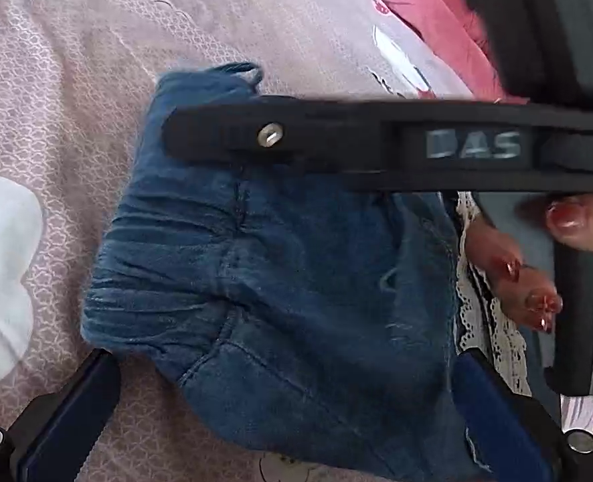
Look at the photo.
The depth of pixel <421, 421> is 12.6 centimetres.
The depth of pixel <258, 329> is 11.0 centimetres.
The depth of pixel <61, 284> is 10.4 centimetres.
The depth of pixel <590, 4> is 7.8 centimetres.
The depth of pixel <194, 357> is 10.3 centimetres.
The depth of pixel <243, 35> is 26.6 centimetres.
